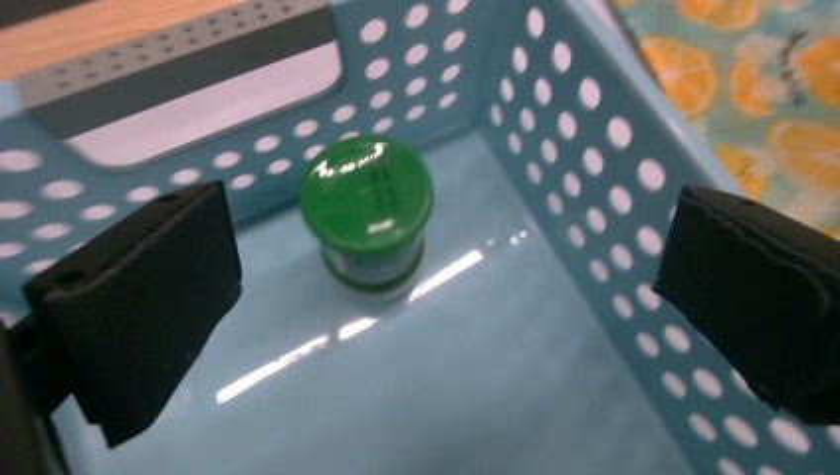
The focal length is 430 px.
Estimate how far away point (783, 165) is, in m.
0.195
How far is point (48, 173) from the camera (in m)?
0.121
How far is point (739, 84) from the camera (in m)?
0.212
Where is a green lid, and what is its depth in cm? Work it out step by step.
Pixel: (365, 190)
Opposite edges: (300, 194), (432, 194)
Apparent span = 432 - 300 = 132 px
True span ≈ 3.9 cm
Depth = focal length · true span / apparent span = 430 · 3.9 / 132 = 12.7 cm
